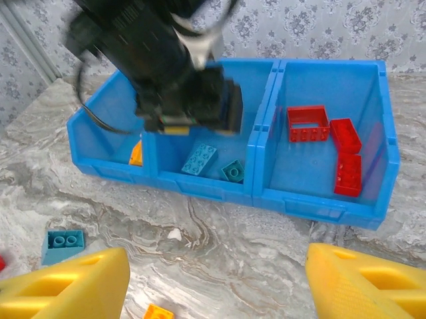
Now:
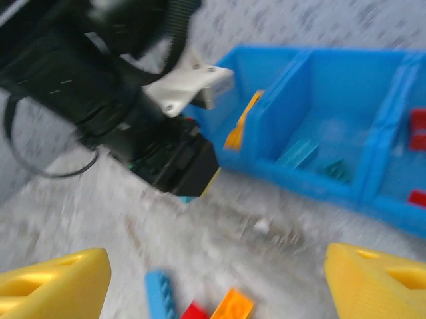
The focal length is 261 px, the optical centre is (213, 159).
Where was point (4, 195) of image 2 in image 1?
out of view
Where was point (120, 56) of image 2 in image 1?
moved
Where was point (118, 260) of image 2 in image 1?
hidden
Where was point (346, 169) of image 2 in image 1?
[241, 169]
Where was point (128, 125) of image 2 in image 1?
moved
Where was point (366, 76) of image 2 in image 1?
[248, 83]
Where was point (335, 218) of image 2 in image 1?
[238, 214]
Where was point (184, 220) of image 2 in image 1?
[96, 245]
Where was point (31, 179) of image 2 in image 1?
out of view
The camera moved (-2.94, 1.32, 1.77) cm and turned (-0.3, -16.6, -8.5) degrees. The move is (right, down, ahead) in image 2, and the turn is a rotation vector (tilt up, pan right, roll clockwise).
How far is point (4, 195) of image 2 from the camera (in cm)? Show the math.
In image 1: out of view, so can't triangulate
Depth by eye ≈ 59.8 cm
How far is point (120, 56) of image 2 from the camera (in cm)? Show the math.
In image 1: it moved, so can't triangulate
Depth by eye ≈ 16.3 cm
